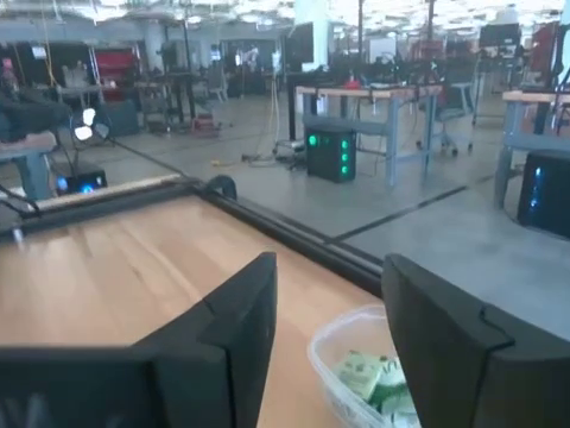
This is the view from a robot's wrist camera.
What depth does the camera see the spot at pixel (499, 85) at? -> I'd estimate 11.2 feet.
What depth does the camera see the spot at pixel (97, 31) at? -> I'd estimate 14.9 feet.
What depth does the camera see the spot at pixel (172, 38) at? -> I'd estimate 15.5 feet.
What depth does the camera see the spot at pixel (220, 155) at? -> I'd estimate 15.2 feet.
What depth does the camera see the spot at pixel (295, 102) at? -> I'd estimate 15.3 feet.
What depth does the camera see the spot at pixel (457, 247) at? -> I'd estimate 7.8 feet.
